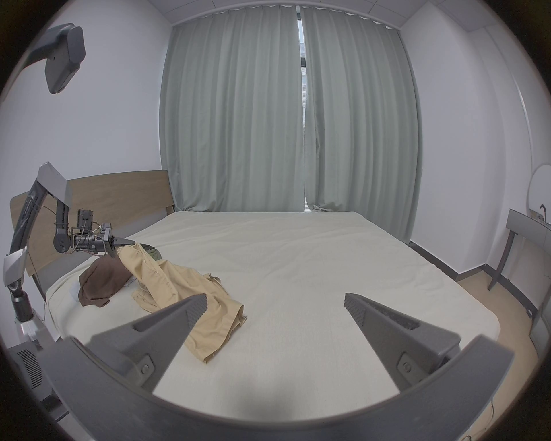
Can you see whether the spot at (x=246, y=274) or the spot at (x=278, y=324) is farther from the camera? spot at (x=246, y=274)
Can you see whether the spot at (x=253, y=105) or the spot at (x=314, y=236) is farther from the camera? spot at (x=253, y=105)
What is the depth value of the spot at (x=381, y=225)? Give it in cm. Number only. 141.6
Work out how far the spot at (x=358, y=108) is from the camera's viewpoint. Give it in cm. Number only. 109.9
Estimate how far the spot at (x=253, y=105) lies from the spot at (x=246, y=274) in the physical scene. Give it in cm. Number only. 139.9
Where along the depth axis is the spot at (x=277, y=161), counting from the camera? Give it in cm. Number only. 133.5
